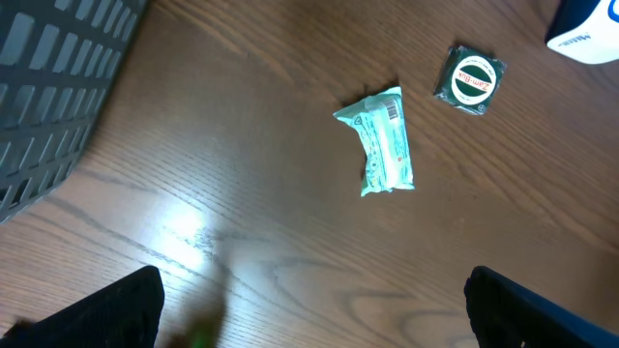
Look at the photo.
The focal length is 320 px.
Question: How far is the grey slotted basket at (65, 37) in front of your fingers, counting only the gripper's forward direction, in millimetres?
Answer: about 147 millimeters

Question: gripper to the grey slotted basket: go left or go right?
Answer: left

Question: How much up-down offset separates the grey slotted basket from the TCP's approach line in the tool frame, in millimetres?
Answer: up: 64 millimeters

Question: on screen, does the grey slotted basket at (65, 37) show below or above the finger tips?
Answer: above

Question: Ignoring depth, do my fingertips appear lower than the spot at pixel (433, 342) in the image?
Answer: no

